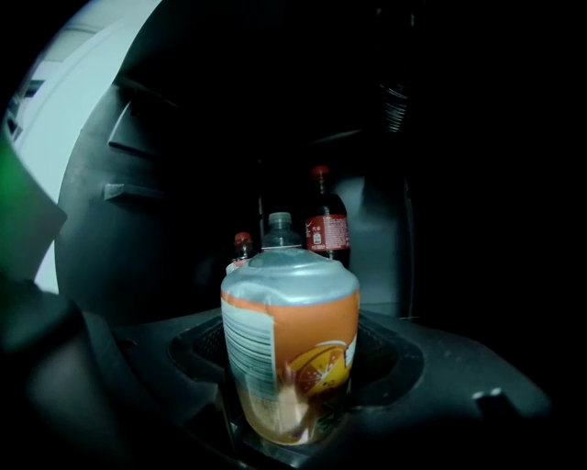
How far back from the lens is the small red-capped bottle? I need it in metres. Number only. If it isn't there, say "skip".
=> 0.215
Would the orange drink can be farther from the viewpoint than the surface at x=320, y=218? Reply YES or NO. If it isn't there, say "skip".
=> NO.
